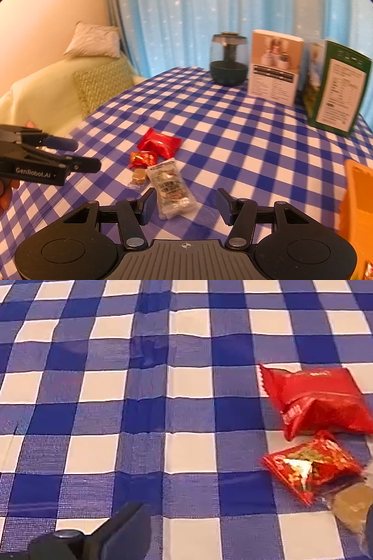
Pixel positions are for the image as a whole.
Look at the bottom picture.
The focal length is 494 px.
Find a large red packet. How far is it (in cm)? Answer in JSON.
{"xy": [319, 401], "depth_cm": 25.7}
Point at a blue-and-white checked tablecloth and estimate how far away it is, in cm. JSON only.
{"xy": [273, 289], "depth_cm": 38.0}
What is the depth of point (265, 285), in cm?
38.4
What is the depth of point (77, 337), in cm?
32.6
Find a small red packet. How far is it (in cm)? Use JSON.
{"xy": [310, 464], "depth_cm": 23.9}
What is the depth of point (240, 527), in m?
0.230
